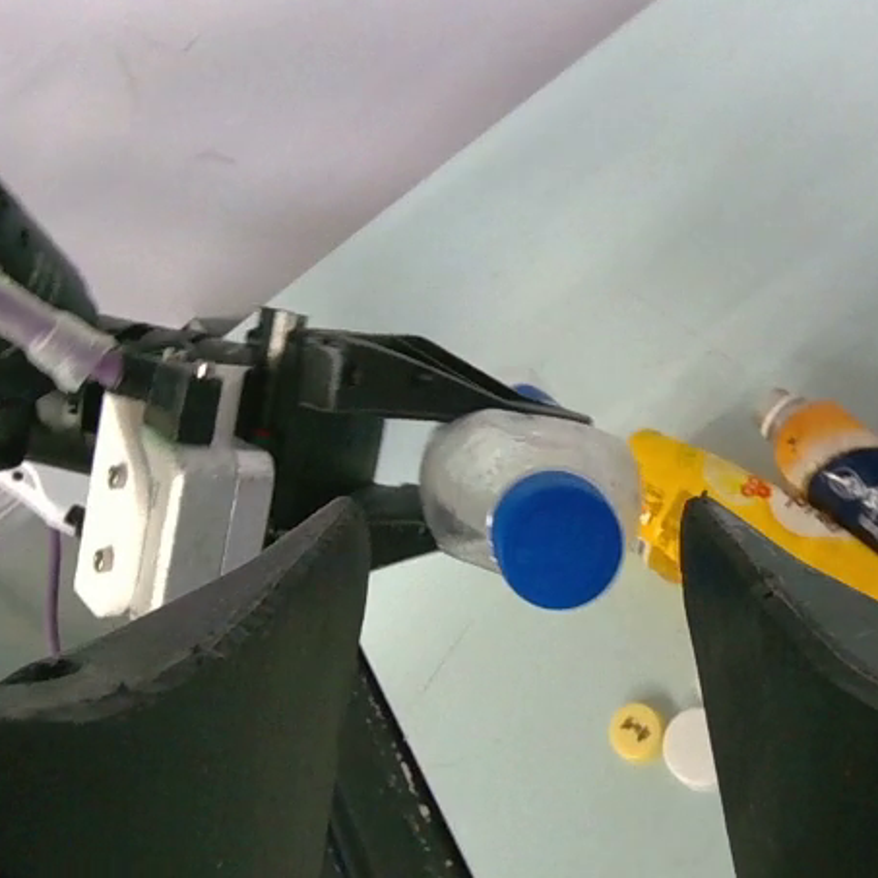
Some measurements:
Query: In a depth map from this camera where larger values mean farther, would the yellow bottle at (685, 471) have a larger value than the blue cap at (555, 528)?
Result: yes
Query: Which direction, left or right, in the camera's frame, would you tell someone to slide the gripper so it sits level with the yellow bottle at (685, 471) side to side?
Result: right
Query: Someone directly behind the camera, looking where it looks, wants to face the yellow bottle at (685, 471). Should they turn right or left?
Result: right
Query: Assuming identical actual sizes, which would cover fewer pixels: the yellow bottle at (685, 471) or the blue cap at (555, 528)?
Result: the yellow bottle
